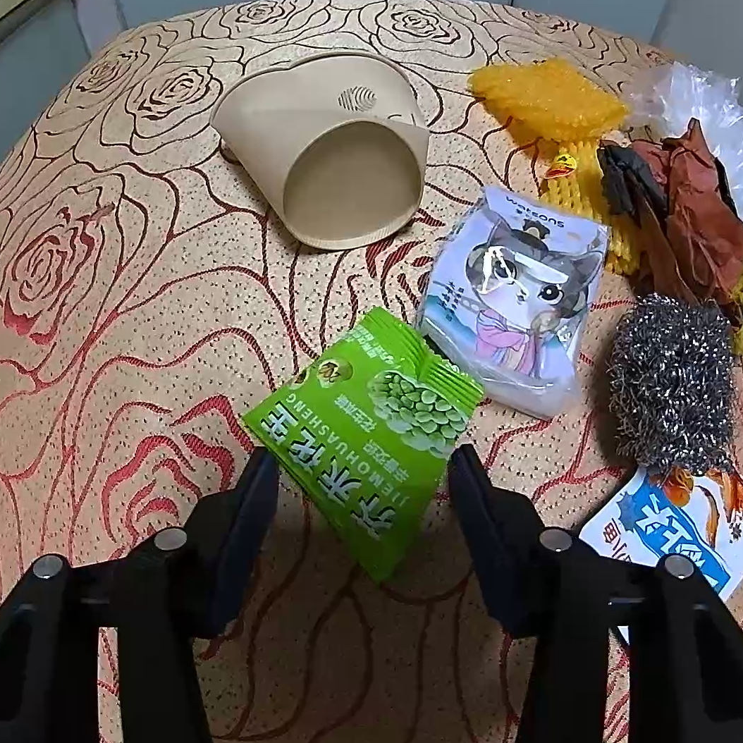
Getting the blue-and-white packet at (678, 531) to the beige paper cup means moving it which way on screen, right or left?
a) left
b) right

a

Is the steel wool ball to the right of the cat-print pouch or to the left of it, in the image?
a) right
b) left

a

From where the camera sits, is the steel wool ball farther or closer than the rose-pattern cloth at (84, 326)?
a) closer
b) farther

a

Up or down in the image: which way must the green snack packet at (367, 424) move to reach the cat-print pouch?
a) up
b) down

a

In the robot's view, is the green snack packet at (367, 424) wider than 10 cm?
a) No
b) Yes

a

Select down or up: on screen, which way is the rose-pattern cloth at (84, 326) from the blue-and-white packet at (678, 531)?
a) down
b) up

b

On the screen, which way vertically is the green snack packet at (367, 424) from the beige paper cup? Up or down?
a) up
b) down

b

Which direction in the image, down or up, should the beige paper cup be moved toward the steel wool ball?
a) down
b) up

a

